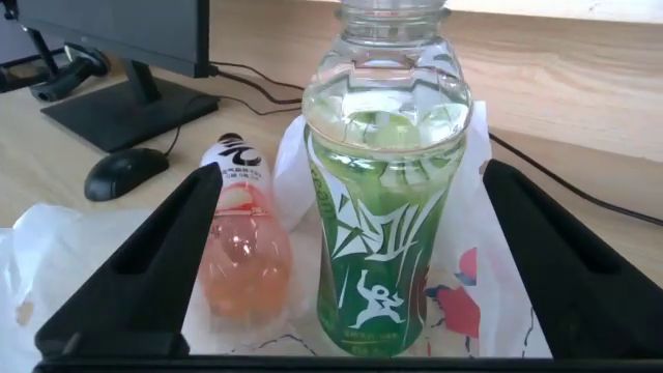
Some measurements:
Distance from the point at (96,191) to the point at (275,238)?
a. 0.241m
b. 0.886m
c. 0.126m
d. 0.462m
a. 0.241m

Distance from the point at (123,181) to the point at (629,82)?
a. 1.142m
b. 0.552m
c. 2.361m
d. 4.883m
b. 0.552m

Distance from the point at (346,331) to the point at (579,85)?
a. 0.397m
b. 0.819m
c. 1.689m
a. 0.397m

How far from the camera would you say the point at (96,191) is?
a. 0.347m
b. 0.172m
a. 0.347m

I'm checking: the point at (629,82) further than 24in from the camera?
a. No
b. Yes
a. No

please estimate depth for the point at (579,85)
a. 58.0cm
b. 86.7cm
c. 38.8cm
c. 38.8cm

